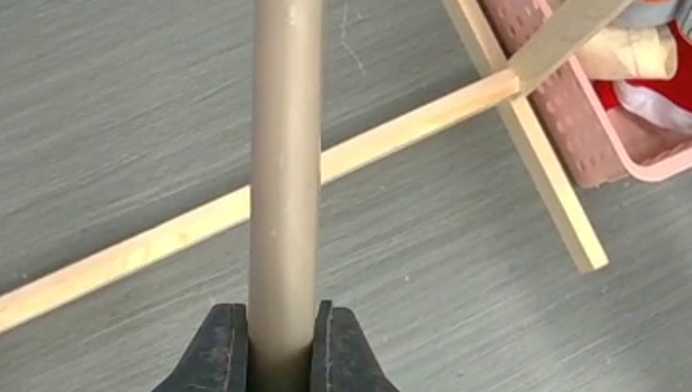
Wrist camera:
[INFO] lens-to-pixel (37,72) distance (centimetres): 54.6
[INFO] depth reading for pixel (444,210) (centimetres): 57.3
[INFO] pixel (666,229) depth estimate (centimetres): 59.7
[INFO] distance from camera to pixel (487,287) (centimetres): 56.7
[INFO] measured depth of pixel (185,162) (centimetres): 55.0
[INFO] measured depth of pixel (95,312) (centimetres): 52.0
